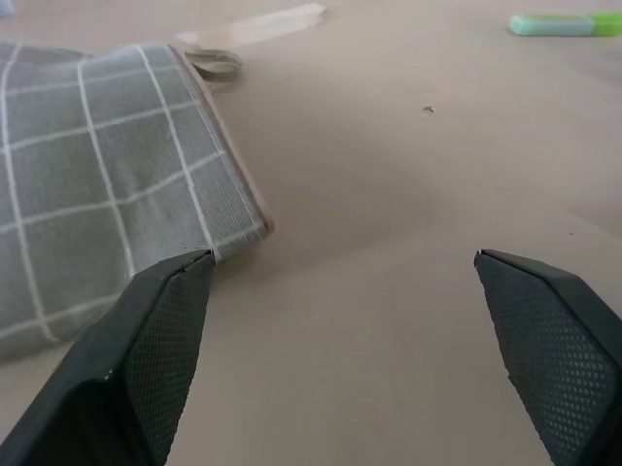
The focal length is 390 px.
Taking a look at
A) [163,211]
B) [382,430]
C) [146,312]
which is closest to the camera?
[146,312]

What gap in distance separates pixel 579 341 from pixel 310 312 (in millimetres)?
95

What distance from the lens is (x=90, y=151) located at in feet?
0.528

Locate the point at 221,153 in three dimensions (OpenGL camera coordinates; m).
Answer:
(-0.039, 0.035, -0.163)

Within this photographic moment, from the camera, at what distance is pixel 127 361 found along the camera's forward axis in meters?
0.057

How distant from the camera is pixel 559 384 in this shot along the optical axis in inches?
2.66

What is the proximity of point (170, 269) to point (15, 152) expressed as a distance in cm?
12.7

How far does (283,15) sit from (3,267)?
1.196ft

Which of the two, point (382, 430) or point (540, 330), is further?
point (382, 430)

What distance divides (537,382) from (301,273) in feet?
0.324

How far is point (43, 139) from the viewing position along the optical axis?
16.0cm

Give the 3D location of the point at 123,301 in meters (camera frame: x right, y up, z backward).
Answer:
(-0.034, -0.011, -0.068)

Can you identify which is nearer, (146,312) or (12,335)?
(146,312)

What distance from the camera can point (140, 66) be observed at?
0.195 meters

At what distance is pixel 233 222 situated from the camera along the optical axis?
14.7cm

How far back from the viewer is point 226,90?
0.911 ft

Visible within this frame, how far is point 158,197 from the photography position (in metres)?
0.156

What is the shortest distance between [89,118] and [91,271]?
7.3cm

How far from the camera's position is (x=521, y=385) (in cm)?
8.0

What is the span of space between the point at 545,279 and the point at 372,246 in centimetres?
10.1

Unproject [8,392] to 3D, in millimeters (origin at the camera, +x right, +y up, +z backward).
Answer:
(-100, -51, -125)

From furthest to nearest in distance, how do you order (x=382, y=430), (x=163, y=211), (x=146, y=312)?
(x=163, y=211), (x=382, y=430), (x=146, y=312)
